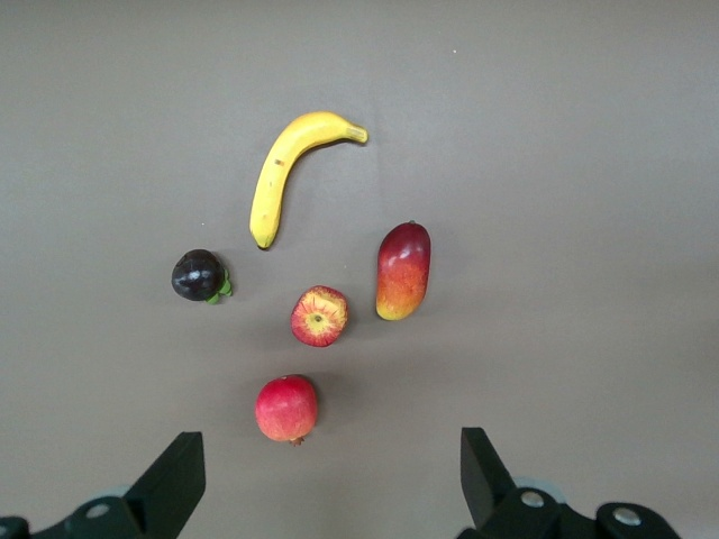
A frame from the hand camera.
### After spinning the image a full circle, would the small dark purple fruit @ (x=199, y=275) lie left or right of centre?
left

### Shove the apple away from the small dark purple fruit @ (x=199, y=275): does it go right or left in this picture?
right

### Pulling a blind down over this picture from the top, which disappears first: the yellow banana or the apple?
the yellow banana

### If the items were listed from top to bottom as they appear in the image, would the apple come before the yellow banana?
no

